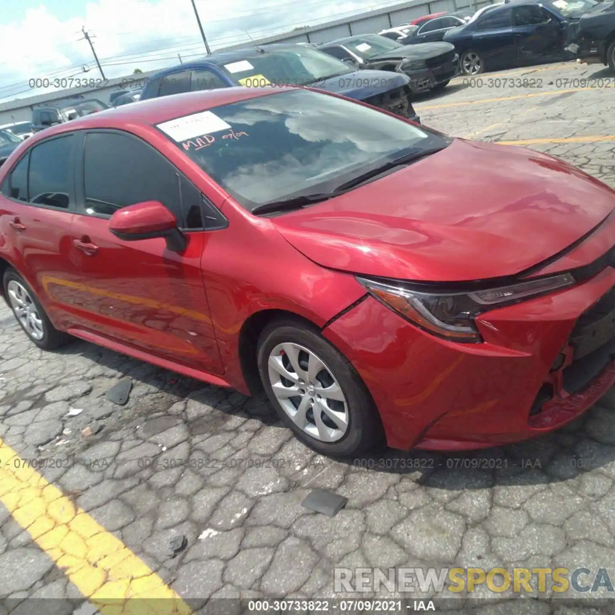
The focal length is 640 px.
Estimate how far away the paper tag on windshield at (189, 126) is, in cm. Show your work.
Edges: (156, 126), (230, 128)
Real size ≈ 39.6 cm
Size in pixels = √((230 - 156)² + (128 - 126)²) = 74 px
Depth = focal length · real size / size in pixels = 640 · 39.6 / 74 = 342.5 cm
